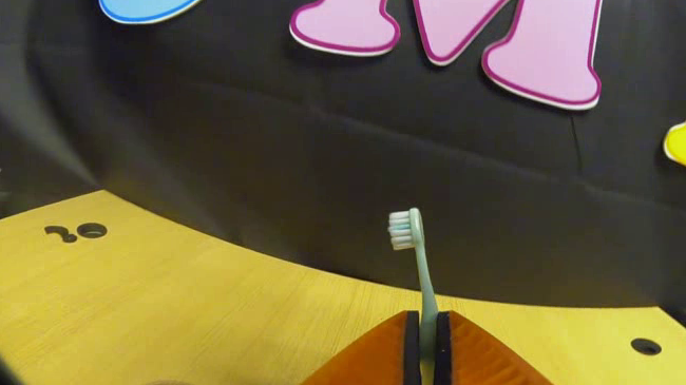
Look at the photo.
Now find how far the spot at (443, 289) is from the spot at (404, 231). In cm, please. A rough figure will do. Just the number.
34
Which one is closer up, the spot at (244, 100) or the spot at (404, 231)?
spot at (404, 231)
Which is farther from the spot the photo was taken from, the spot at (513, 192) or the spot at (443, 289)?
spot at (443, 289)
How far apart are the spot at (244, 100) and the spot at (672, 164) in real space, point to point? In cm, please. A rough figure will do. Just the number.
58
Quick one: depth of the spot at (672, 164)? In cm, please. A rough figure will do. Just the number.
30
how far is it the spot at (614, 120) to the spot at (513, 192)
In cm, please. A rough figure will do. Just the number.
17
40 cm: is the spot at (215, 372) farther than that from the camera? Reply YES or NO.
NO
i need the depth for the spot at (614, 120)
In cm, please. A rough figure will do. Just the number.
30
